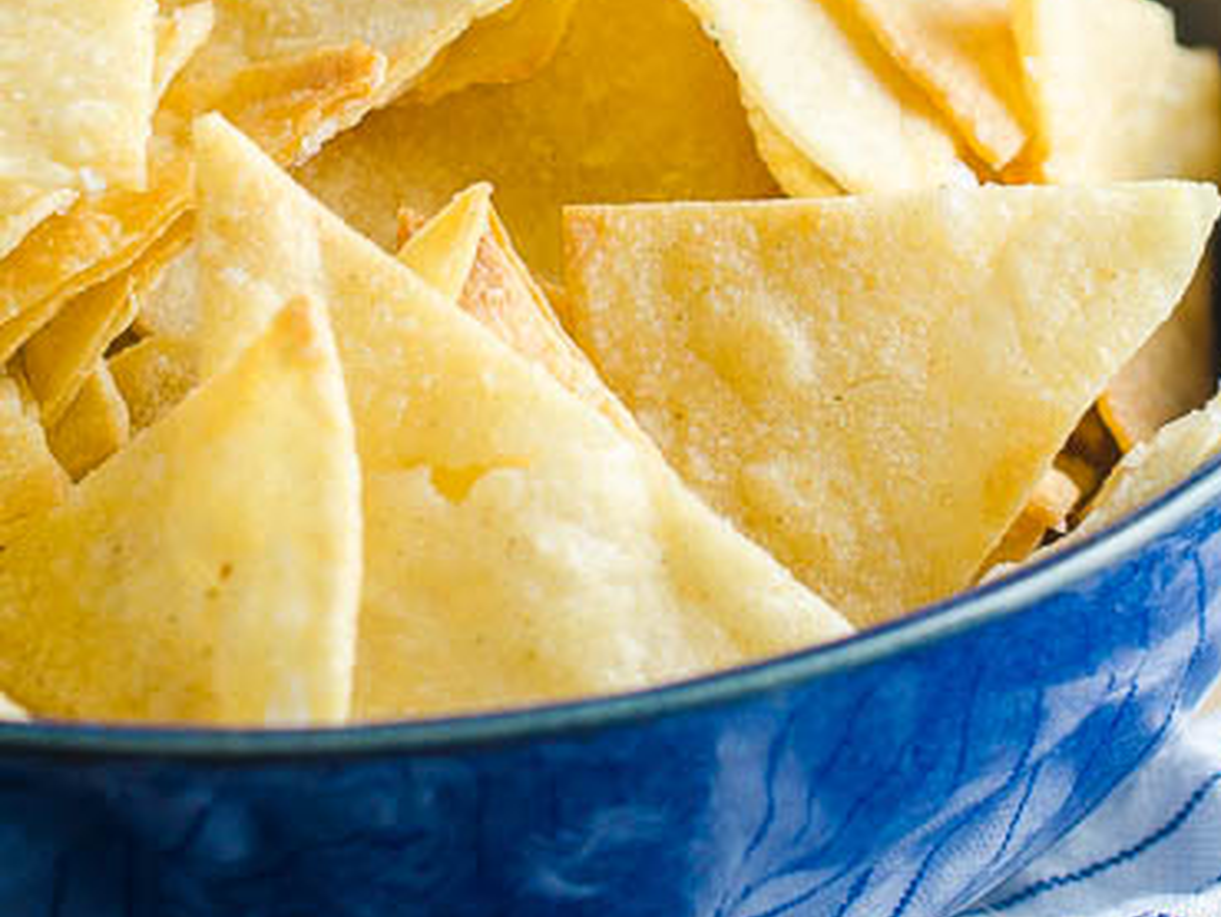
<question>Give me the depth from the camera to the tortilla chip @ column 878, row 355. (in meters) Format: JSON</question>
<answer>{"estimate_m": 0.452}</answer>
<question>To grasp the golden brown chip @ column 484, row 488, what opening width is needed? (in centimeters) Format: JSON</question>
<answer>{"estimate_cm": 6.5}</answer>
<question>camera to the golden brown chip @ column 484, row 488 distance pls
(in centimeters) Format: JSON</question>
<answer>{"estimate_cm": 41.4}</answer>
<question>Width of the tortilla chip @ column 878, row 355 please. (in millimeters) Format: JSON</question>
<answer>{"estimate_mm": 64}</answer>
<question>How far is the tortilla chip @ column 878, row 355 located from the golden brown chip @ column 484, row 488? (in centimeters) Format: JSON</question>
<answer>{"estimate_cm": 5.7}</answer>
